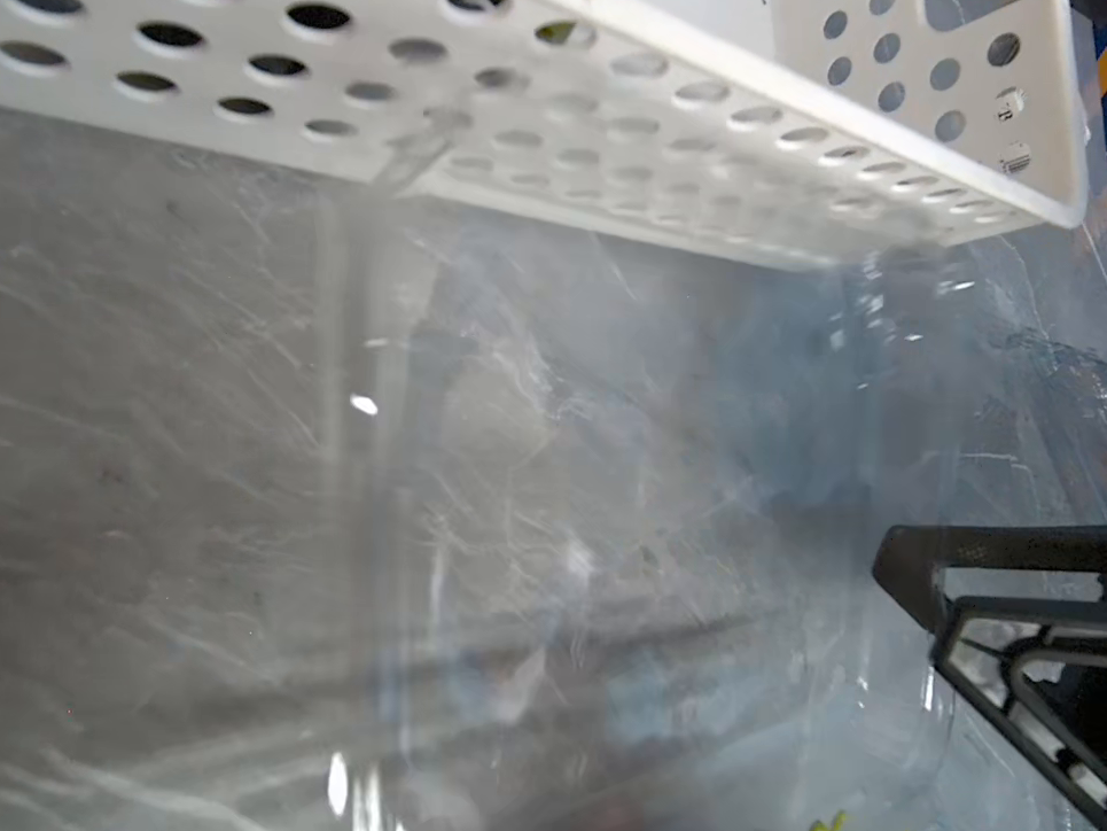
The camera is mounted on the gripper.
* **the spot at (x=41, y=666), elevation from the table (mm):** 0
